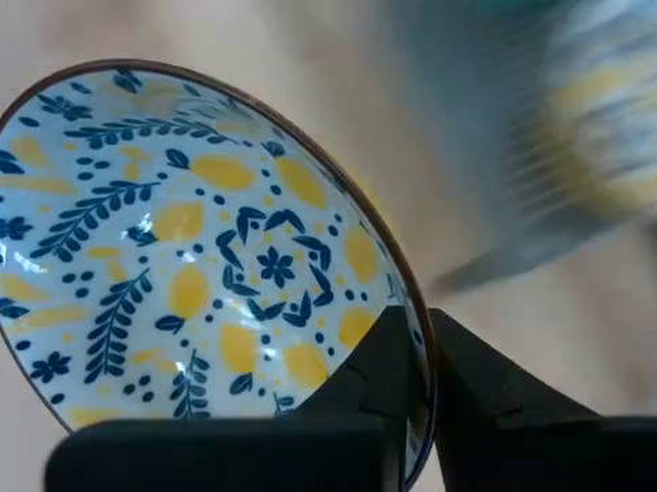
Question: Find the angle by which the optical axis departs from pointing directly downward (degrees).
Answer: About 13 degrees

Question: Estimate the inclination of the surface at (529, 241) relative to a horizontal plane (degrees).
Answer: About 2 degrees

